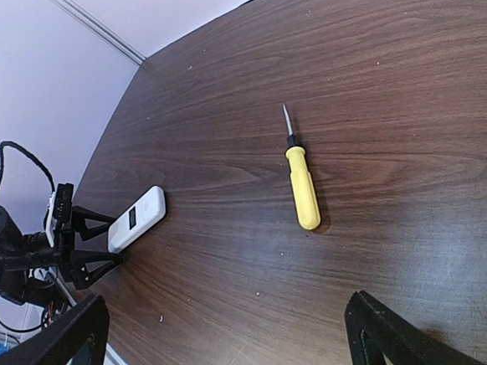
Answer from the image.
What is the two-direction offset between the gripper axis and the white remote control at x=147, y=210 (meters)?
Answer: 0.109 meters left, 0.129 meters down
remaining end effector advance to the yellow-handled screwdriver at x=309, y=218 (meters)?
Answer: 0.125 meters
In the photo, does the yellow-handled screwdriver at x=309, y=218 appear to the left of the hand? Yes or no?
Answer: no
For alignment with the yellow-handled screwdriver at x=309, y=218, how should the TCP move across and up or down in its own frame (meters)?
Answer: 0.069 meters right, 0.046 meters down
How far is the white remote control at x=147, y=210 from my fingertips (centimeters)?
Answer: 31.3 centimeters
